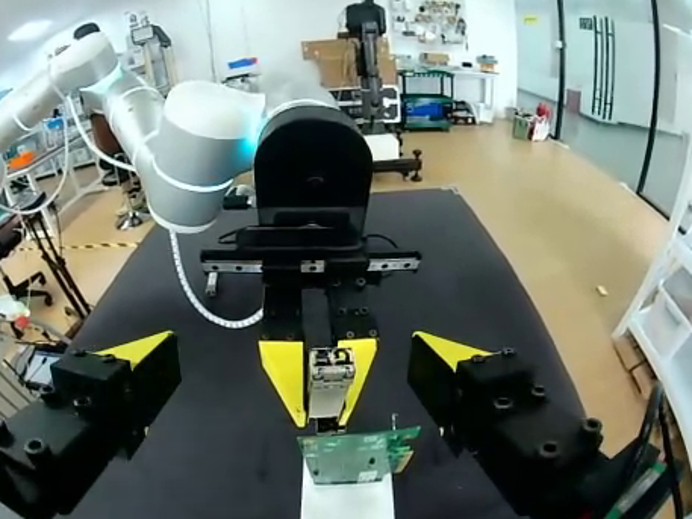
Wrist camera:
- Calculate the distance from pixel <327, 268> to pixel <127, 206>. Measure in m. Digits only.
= 2.75
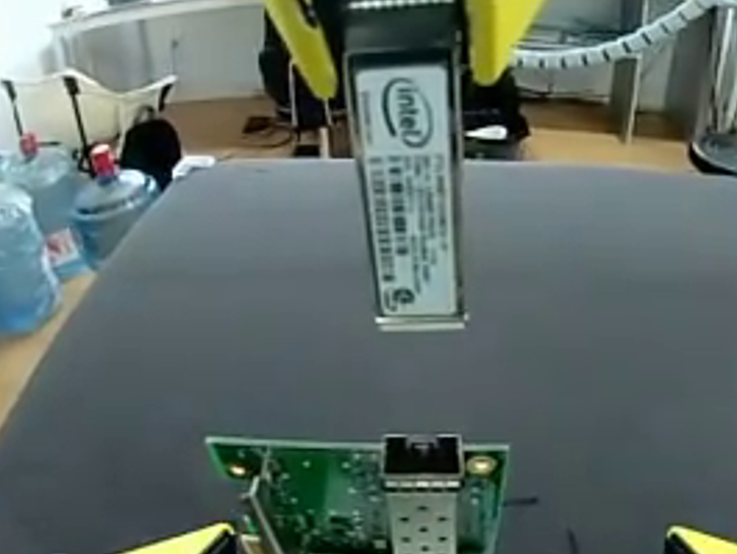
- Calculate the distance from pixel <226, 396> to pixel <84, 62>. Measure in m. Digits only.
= 2.89
